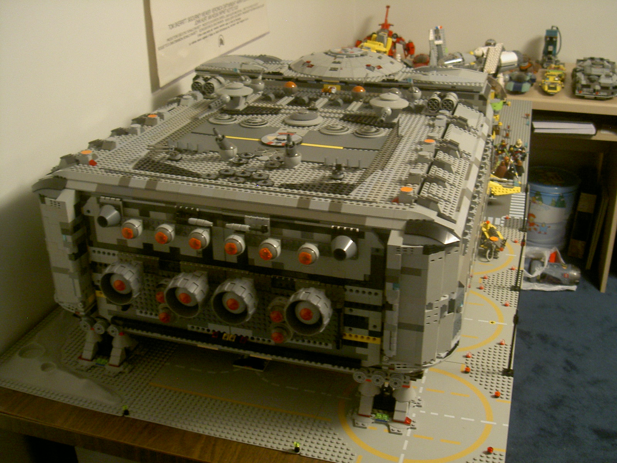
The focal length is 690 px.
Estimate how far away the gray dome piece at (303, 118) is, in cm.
113.1
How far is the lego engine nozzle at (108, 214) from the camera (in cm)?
91.4
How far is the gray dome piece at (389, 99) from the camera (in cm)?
114.1
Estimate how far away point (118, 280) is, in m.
0.90
